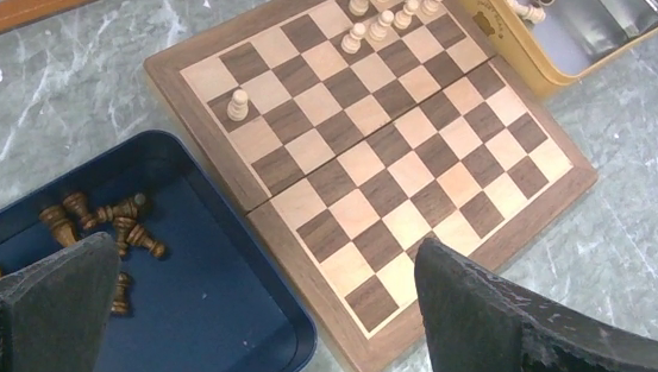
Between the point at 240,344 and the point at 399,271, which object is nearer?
the point at 240,344

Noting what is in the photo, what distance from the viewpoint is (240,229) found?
0.353 metres

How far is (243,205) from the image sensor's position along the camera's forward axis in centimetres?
36.8

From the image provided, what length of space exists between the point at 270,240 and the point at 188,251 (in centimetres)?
6.1

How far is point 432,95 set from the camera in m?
0.453

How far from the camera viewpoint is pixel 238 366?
352mm

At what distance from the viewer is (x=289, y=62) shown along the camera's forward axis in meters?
0.419

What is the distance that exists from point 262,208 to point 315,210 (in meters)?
0.040

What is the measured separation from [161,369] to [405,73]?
305 mm

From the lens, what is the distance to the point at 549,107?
0.523 metres

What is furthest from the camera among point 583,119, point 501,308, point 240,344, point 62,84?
point 583,119

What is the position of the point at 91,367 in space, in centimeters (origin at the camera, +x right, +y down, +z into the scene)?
(-6.0, 4.6, 12.5)

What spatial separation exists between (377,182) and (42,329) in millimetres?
325

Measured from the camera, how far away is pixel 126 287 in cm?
34.5

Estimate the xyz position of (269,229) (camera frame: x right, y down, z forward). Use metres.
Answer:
(-0.043, 0.032, 0.368)

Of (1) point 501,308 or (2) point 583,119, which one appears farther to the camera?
(2) point 583,119

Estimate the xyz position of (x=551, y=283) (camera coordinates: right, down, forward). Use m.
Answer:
(0.189, 0.084, 0.457)

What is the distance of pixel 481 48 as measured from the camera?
1.592ft

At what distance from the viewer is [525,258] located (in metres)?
0.457

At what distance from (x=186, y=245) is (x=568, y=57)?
43.2 cm

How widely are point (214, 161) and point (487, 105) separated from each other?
0.248 meters

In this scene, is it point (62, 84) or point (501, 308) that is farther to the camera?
point (62, 84)

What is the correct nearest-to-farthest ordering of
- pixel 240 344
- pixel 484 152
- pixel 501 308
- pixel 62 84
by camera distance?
pixel 501 308
pixel 240 344
pixel 62 84
pixel 484 152
